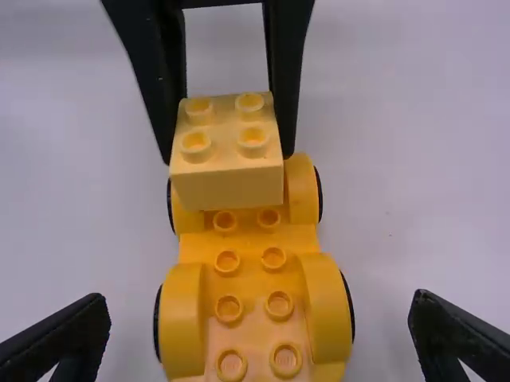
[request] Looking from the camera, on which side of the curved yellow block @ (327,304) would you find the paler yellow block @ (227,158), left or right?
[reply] Left
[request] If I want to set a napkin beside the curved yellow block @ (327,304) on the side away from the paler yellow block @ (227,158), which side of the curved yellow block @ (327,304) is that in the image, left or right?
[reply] Right
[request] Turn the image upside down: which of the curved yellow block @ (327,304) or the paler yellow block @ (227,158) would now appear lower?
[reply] The paler yellow block
